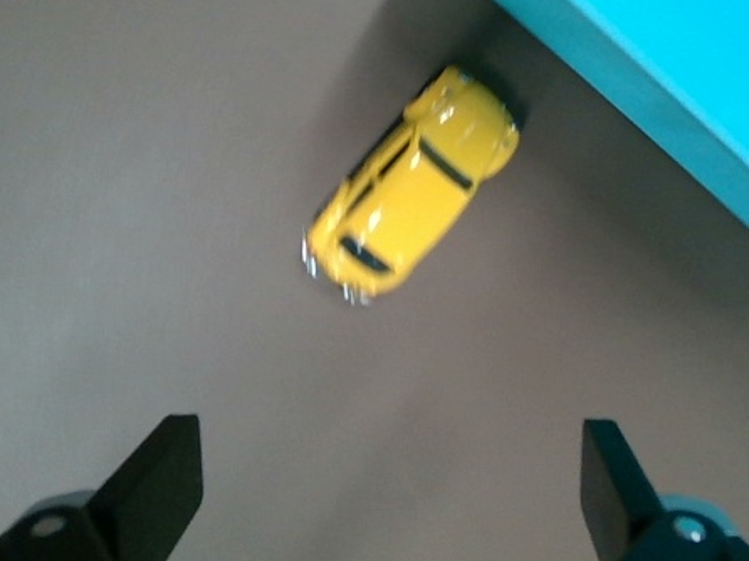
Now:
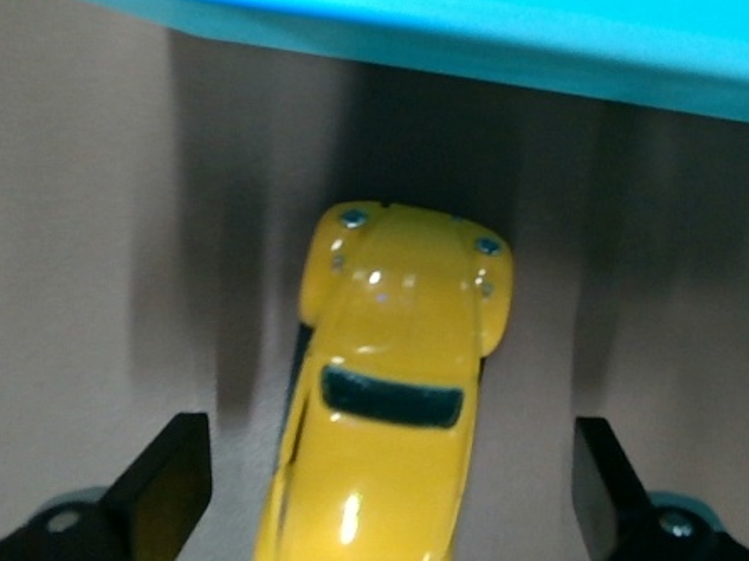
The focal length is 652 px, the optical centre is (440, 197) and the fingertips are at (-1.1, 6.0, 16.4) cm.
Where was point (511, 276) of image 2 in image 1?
[516, 145]
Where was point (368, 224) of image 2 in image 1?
[469, 84]
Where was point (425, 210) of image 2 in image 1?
[493, 94]
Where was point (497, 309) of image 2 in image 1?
[503, 156]
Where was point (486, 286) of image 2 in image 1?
[505, 142]
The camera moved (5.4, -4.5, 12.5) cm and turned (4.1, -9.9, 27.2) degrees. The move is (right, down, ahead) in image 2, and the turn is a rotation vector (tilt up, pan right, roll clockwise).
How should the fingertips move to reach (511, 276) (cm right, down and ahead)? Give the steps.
Same point in image 1: (516, 145)
Lens distortion: small
Without the rotation = (516, 145) rotated by (-4.1, 9.9, -27.2) degrees = (606, 133)
Disparity in y = 133 − 276 = -143 px
Pixels from centre = 133 − 197 = -64 px
Depth = (focal length × move down − pixels from centre × move ahead) / disparity = (652 × (-4.5) − (-64) × 12.5) / (-143) = (-2934 − (-800)) / (-143) = -2134 / (-143) = 14.9 cm
Right of the camera = (x − centre x) × depth / focal length = (511 − 440) × 14.9 / 652 = 1.6 cm
Down from the camera = (y − centre y) × depth / focal length = (276 − 197) × 14.9 / 652 = 1.8 cm
From the fingertips = (right, down, depth) − fingertips = (1.6, 1.8, 14.9) − (-1.1, 6.0, 16.4) = (2.7, -4.2, -1.5) cm
Would the fingertips close on that exact spot? no
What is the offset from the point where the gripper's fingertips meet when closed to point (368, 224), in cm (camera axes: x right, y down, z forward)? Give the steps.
Same point in image 1: (469, 84)
Lens distortion: small
Without the rotation = (469, 84) rotated by (-4.1, 9.9, -27.2) degrees = (534, 101)
Disparity in x = 534 − 368 = 166 px
Pixels from centre = 534 − 440 = 94 px
Depth = (focal length × move right − pixels from centre × move ahead) / disparity = (652 × 5.4 − 94 × 12.5) / 166 = (3520.8 − 1175) / 166 = 2345.8 / 166 = 14.1 cm
Right of the camera = (x − centre x) × depth / focal length = (368 − 440) × 14.1 / 652 = -1.6 cm
Down from the camera = (y − centre y) × depth / focal length = (224 − 197) × 14.1 / 652 = 0.6 cm
From the fingertips = (right, down, depth) − fingertips = (-1.6, 0.6, 14.1) − (-1.1, 6.0, 16.4) = (-0.5, -5.4, -2.3) cm
Would the fingertips close on that exact spot? no
